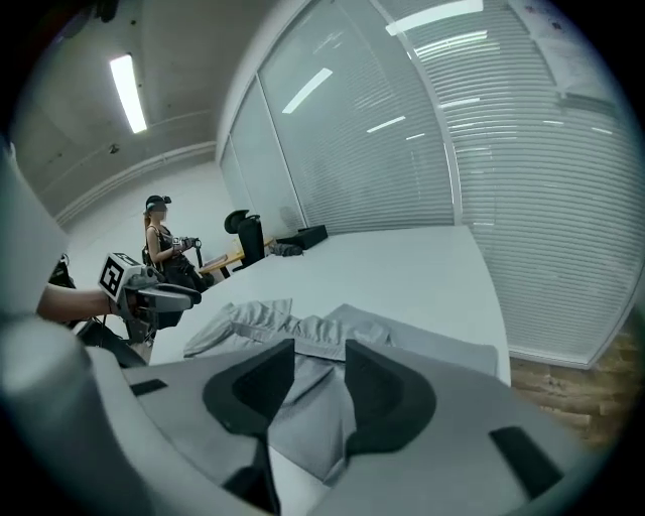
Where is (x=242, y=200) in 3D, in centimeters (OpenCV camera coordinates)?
(-124.7, -94.6, 210.3)

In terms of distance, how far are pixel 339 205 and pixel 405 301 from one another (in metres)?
0.811

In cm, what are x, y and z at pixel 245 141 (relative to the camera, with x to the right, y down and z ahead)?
(-86.9, -133.9, 133.8)

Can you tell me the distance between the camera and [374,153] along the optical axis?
62.9cm

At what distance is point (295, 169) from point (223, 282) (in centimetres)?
93.1

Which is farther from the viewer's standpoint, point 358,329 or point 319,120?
point 319,120

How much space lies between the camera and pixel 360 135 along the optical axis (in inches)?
24.53

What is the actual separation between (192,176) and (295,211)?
8.297 feet

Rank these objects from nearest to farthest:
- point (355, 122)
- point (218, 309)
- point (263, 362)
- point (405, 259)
point (263, 362), point (405, 259), point (218, 309), point (355, 122)

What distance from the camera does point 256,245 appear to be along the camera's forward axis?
1.113 metres

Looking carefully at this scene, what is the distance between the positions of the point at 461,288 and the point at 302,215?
1.191 meters

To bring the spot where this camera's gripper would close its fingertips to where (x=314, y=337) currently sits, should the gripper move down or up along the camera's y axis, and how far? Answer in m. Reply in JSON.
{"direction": "down", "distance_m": 0.069}

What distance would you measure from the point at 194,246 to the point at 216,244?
1.587 feet

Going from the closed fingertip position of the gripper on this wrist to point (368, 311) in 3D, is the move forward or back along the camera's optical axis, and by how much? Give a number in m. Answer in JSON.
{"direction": "forward", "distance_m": 0.152}

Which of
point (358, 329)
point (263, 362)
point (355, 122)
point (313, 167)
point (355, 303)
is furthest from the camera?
point (313, 167)

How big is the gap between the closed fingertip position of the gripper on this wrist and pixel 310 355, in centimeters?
12.5

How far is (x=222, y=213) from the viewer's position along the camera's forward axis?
2471 mm

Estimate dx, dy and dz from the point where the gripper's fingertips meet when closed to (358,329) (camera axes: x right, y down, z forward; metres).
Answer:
(0.062, 0.054, 0.120)

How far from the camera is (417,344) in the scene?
16.8cm

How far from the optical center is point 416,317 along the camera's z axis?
209 mm

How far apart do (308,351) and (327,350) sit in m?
0.028

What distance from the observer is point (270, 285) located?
1.623 ft

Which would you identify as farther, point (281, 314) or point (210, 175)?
point (210, 175)

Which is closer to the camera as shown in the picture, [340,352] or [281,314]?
[340,352]

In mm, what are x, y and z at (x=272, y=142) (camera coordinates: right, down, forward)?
(-431, -1012, 1073)

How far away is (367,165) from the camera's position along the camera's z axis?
2.250 ft

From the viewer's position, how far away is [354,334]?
0.219m
